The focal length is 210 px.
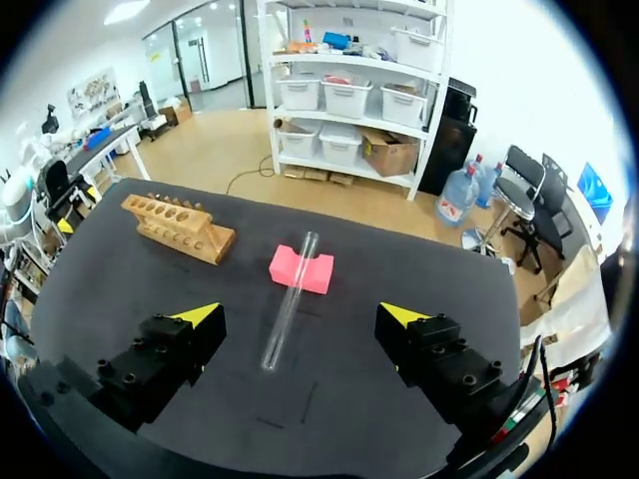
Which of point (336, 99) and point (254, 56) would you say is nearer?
point (336, 99)

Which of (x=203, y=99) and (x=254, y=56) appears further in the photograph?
(x=203, y=99)

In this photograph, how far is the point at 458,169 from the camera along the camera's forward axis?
51.23 inches

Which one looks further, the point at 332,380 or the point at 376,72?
the point at 376,72

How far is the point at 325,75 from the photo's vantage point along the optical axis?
102.1cm

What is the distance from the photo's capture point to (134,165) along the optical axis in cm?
223.1

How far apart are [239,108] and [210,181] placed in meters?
2.230

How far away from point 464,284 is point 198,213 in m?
0.452

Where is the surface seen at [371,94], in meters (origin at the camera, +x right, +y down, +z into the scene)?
(0.529, -1.114, 1.380)

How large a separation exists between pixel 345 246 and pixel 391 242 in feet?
0.277

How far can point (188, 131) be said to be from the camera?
2.707 metres

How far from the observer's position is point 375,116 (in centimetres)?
121.4

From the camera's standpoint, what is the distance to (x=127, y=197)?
0.449 metres

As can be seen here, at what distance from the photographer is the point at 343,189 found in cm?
163.8

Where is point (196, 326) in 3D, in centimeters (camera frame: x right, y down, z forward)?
(-4.6, 4.0, 7.3)

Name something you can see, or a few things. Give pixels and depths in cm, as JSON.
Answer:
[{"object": "tube", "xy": [287, 300], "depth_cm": 28.4}, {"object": "pink block", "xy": [317, 275], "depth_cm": 26.6}]

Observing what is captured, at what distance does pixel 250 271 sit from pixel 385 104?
1.299 metres

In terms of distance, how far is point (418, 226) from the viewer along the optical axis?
4.517ft
